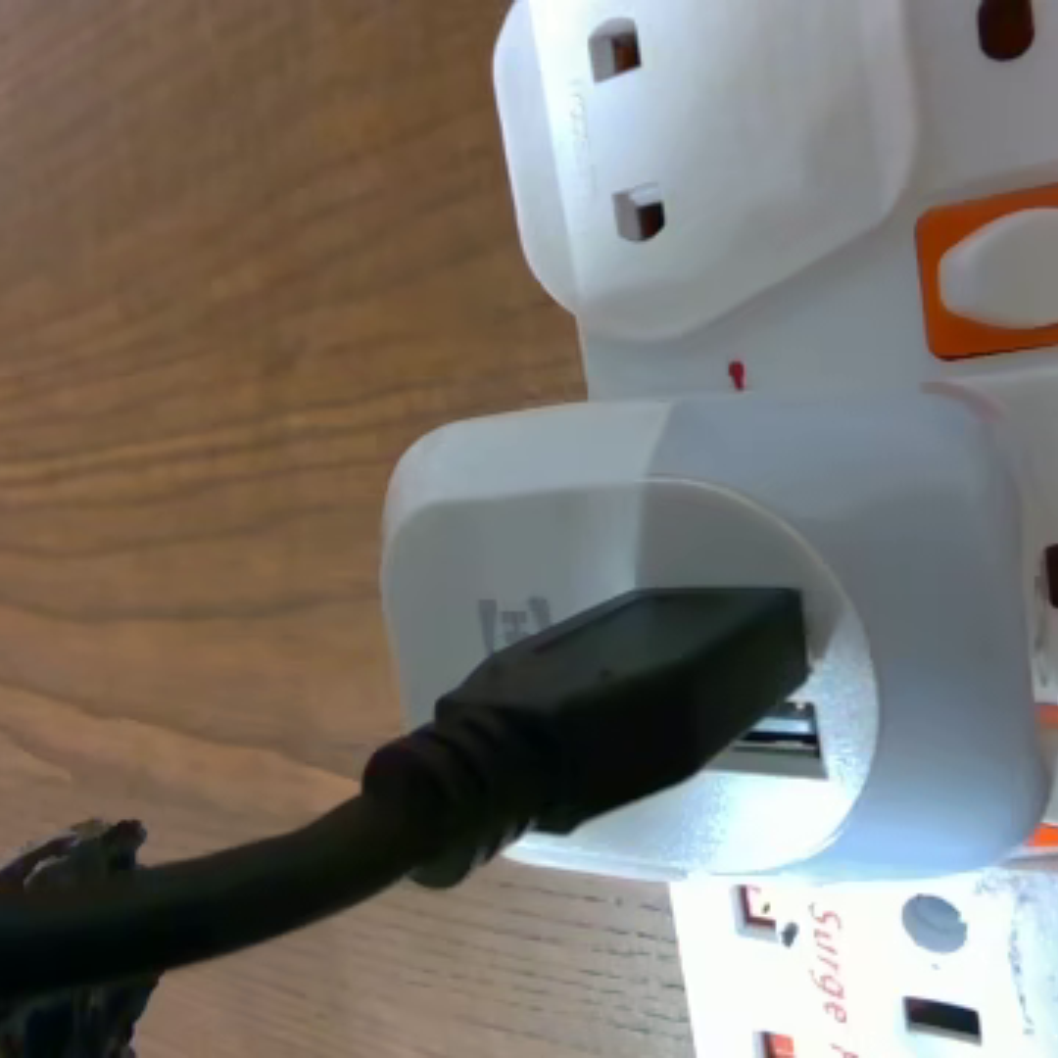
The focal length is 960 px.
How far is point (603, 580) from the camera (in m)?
0.09
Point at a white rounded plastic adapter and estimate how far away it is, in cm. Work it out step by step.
Pixel: (709, 116)
Edges: (509, 170), (906, 170)
Apparent size = 906 - 509 = 397 px
Actual size: about 4.7 cm
Distance = focal length * actual size / apparent size = 960 * 4.7 / 397 = 11.4 cm
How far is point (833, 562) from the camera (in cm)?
7.9
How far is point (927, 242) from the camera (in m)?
0.10
